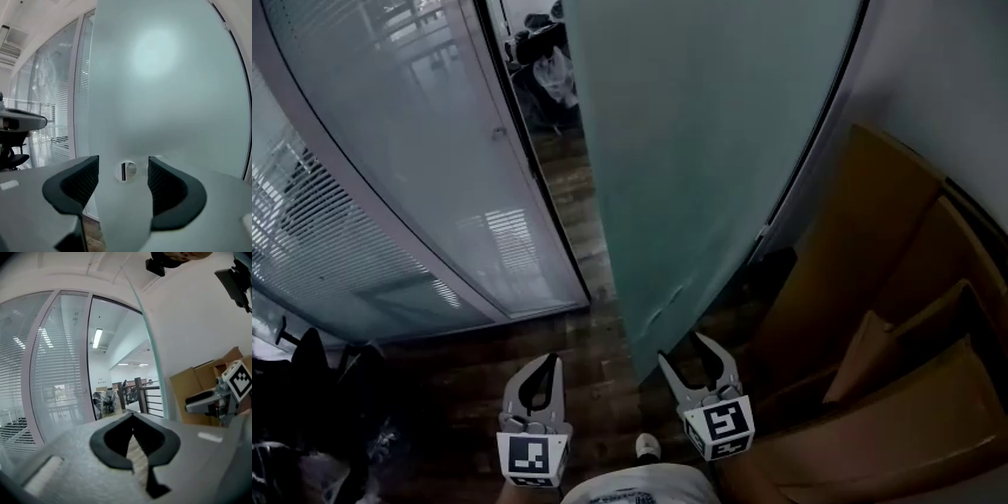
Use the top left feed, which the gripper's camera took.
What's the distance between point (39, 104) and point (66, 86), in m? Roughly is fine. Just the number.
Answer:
0.56
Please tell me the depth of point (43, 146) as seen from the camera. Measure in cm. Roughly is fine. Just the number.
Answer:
98
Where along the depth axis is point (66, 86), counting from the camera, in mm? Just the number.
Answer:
754
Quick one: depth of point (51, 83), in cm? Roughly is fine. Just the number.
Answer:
83
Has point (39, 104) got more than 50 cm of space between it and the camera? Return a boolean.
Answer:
true
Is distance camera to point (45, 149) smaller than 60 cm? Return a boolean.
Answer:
false
